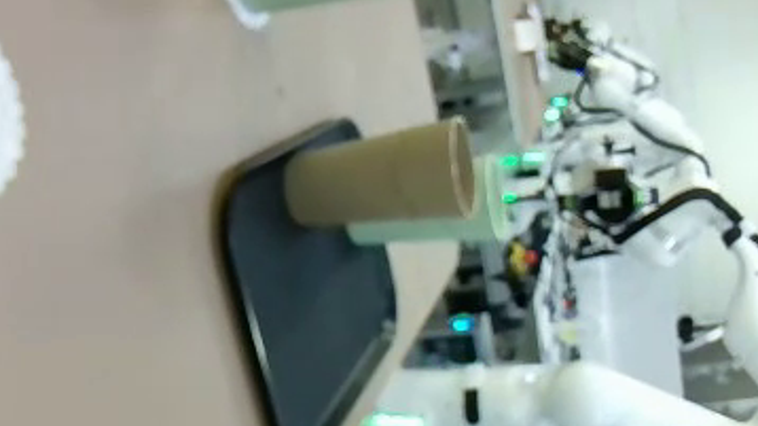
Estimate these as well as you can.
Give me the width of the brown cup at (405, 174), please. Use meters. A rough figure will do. 0.07
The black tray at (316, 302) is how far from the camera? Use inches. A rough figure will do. 29
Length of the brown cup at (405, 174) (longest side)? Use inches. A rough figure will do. 7
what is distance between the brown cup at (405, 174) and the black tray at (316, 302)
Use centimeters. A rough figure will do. 16
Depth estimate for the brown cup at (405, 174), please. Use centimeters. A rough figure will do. 63
